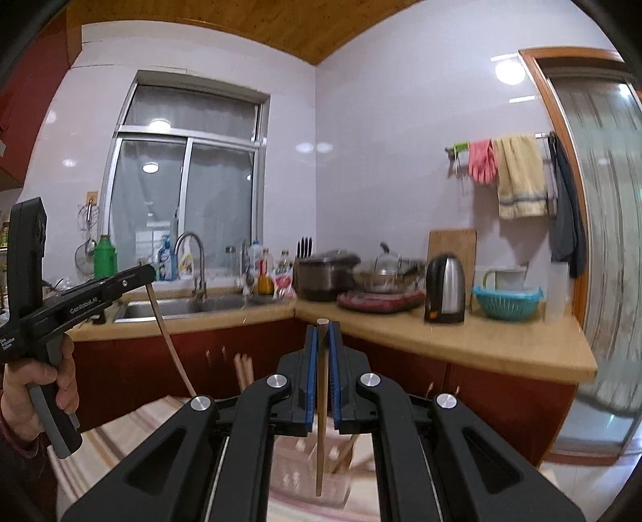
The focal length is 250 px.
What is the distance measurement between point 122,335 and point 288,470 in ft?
2.388

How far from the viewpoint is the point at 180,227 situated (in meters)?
1.348

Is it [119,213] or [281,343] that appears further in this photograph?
[119,213]

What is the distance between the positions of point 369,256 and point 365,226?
0.190 m

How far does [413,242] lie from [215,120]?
5.568 ft

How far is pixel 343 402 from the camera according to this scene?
72 millimetres

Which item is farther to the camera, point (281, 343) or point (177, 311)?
point (281, 343)

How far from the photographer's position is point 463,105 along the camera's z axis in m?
0.900

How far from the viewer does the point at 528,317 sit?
2.183 ft

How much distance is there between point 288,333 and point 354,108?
5.149 feet

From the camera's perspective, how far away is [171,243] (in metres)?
1.310

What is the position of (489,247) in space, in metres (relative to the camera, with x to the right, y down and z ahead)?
(0.751, -0.104, 0.916)

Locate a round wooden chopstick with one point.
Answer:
(319, 421)

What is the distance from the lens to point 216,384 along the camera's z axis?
0.847 metres

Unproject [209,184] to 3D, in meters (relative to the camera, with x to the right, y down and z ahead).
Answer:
(-0.796, -0.606, 1.537)

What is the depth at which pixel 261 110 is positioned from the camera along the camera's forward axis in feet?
5.473

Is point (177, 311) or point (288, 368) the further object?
point (177, 311)

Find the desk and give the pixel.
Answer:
(116, 437)

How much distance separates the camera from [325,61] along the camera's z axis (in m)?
1.710
